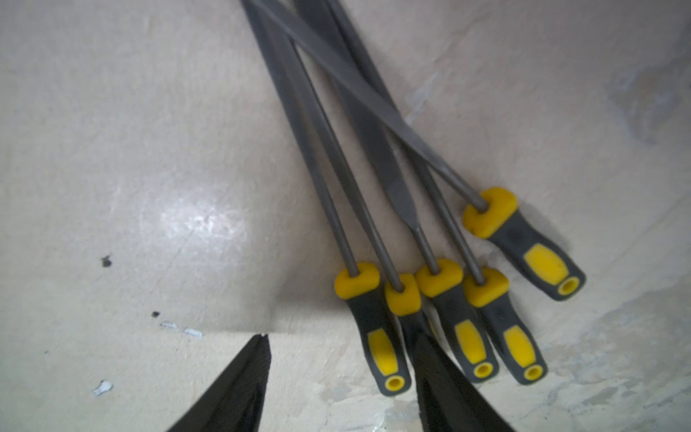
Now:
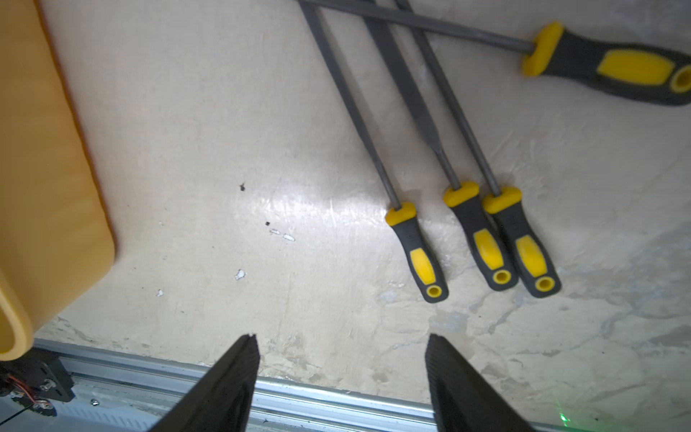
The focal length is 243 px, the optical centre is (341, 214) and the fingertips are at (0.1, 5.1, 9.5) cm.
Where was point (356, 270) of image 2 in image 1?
[296, 367]
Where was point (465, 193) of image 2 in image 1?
[446, 281]
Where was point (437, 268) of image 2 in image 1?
[401, 354]
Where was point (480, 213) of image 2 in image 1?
[463, 302]
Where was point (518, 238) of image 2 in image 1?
[505, 329]
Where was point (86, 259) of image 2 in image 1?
out of view
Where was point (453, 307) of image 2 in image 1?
[413, 396]
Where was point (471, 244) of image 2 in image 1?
[450, 336]
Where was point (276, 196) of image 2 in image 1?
[172, 276]
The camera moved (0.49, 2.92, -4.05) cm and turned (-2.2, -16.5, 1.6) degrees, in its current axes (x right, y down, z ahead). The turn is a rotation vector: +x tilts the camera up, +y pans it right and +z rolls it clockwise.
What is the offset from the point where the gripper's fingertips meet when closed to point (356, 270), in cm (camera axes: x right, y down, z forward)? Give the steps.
Same point in image 1: (296, 367)
Lens distortion: small
With the camera's turn undone = (296, 367) rotated by (2.2, 16.5, -1.6) degrees = (371, 353)
Disparity in y = 353 − 270 = 83 px
Pixels from centre = 353 − 214 = 139 px
Depth = (focal length × move down − pixels from centre × move ahead) / disparity = (243 × 2.92 − 139 × (-4.05)) / 83 = (709.56 − (-562.95)) / 83 = 1272.51 / 83 = 15.3 cm
Right of the camera ≈ 0.9 cm
Down from the camera ≈ 3.3 cm
From the fingertips = (right, down, depth) − fingertips = (0.9, 3.3, 15.3) − (0.1, 5.1, 9.5) = (0.8, -1.8, 5.8) cm
Between the fingers? no
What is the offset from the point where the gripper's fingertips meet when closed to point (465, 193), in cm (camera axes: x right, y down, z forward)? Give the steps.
Same point in image 1: (446, 281)
Lens distortion: small
With the camera's turn undone = (446, 281) rotated by (2.2, 16.5, -1.6) degrees = (544, 278)
Disparity in y = 278 − 193 = 85 px
Pixels from centre = 278 − 214 = 64 px
Depth = (focal length × move down − pixels from centre × move ahead) / disparity = (243 × 2.92 − 64 × (-4.05)) / 85 = (709.56 − (-259.2)) / 85 = 968.76 / 85 = 11.4 cm
Right of the camera = (x − centre x) × depth / focal length = (465 − 341) × 11.4 / 243 = 5.8 cm
Down from the camera = (y − centre y) × depth / focal length = (193 − 214) × 11.4 / 243 = -1.0 cm
From the fingertips = (right, down, depth) − fingertips = (5.8, -1.0, 11.4) − (0.1, 5.1, 9.5) = (5.7, -6.1, 1.9) cm
Between the fingers? no
